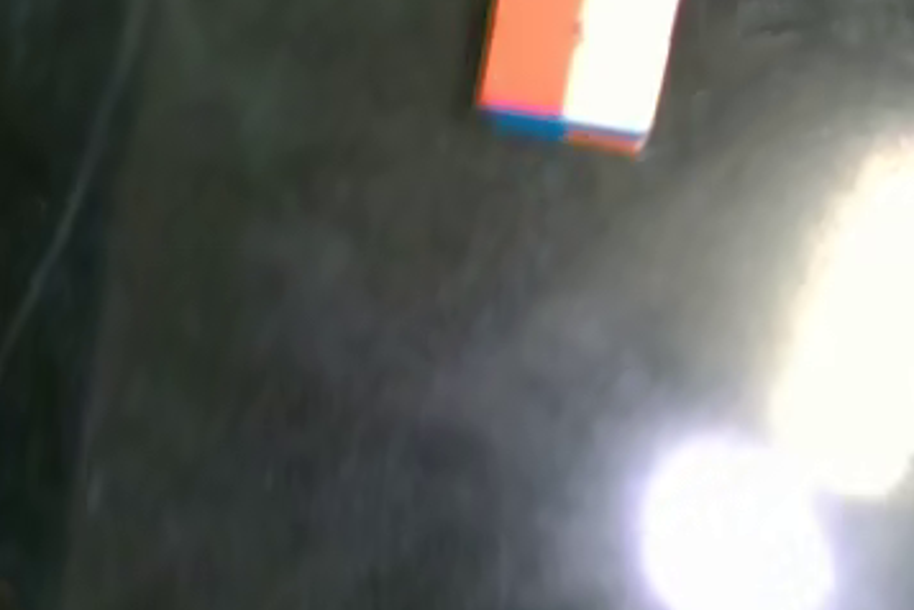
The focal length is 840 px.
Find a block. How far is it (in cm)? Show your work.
Location: (587, 1)
Edges: (490, 21), (666, 53)
Size in the image = √((666 - 490)² + (53 - 21)²) = 179 px
Actual size ≈ 5.7 cm
Distance = focal length · actual size / size in the image = 840 · 5.7 / 179 = 26.7 cm
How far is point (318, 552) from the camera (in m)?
0.327
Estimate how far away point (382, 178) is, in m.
0.307
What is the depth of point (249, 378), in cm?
32.6
